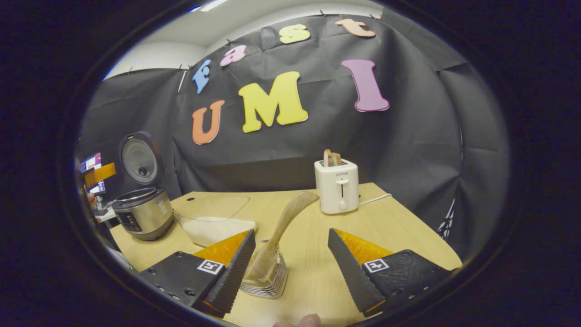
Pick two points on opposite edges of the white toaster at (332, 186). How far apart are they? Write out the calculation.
True size: about 13.0 cm
Endpoints: (316, 188), (358, 184)
Apparent size = sqrt((358 - 316)^2 + (188 - 184)^2) = 42 px
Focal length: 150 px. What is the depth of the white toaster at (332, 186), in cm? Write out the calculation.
Depth = focal length * true size / apparent size = 150 * 13.0 / 42 = 46.4 cm
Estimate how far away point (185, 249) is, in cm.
29.1
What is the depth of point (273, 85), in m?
0.600
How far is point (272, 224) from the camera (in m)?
0.439
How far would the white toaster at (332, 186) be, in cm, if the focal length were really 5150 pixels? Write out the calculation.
Depth = focal length * true size / apparent size = 5150 * 13.0 / 42 = 1594.0 cm
